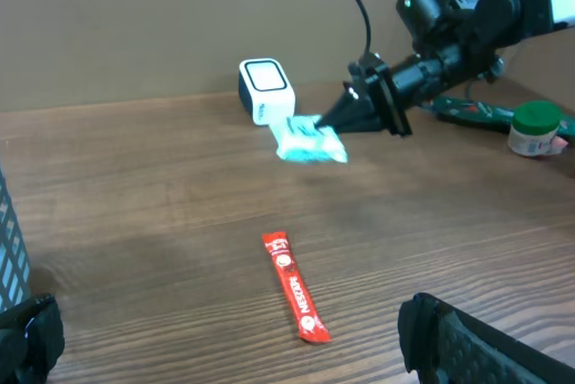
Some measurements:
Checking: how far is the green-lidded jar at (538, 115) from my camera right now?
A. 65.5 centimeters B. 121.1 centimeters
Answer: A
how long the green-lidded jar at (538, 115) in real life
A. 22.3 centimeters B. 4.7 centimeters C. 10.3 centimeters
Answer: C
